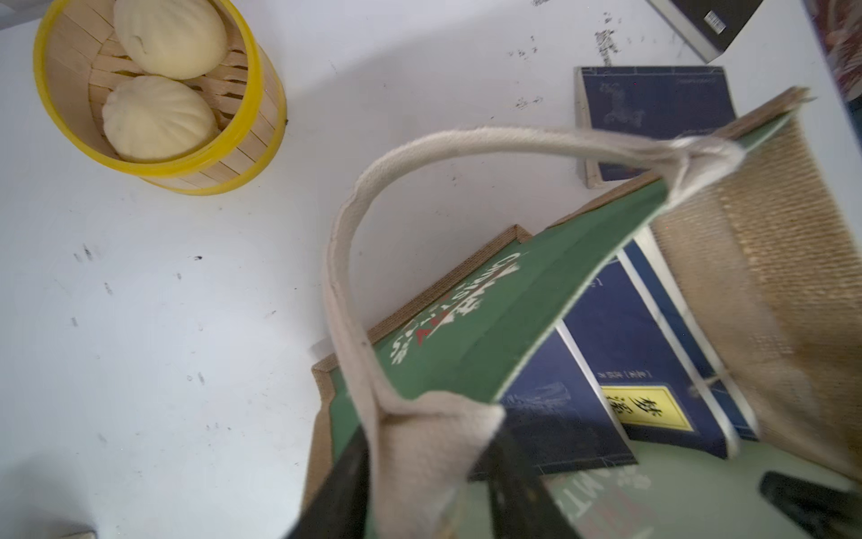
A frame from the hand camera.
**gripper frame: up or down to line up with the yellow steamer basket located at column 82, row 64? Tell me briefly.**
Move up.

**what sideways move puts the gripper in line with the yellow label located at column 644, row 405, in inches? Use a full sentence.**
The lateral move that lines the hand up with the yellow label located at column 644, row 405 is 5.5 inches right.

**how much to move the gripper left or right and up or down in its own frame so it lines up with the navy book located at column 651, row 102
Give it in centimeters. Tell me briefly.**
Move the gripper 25.7 centimeters right and 8.6 centimeters up.

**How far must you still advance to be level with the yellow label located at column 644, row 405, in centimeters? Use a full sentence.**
Depth-wise, along the approach, the yellow label located at column 644, row 405 lies in front of the fingers by 7.3 centimeters.

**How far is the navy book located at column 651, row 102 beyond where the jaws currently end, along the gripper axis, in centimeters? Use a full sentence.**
Moving straight along its axis, the tool tip reaches the level of the navy book located at column 651, row 102 after 32.8 centimeters.

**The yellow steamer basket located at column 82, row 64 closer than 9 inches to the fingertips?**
Nope.

